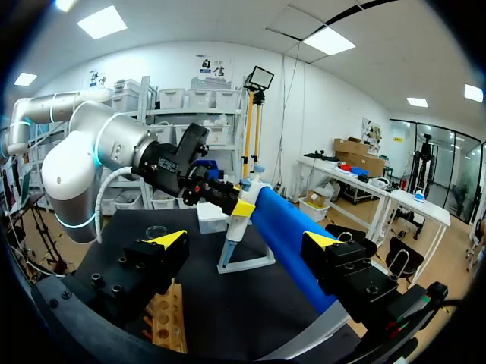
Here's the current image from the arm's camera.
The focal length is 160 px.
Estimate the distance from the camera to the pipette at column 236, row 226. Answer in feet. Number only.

0.9

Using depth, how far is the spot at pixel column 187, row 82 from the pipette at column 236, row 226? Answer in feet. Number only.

7.6

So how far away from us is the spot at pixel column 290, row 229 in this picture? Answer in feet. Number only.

0.6

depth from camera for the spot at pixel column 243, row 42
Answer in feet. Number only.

6.0

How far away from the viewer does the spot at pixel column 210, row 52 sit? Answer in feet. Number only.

6.0

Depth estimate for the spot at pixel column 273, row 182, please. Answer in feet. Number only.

8.9

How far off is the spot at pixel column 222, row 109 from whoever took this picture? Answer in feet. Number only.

5.6

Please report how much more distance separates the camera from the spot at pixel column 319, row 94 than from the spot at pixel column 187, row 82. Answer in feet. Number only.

2.2

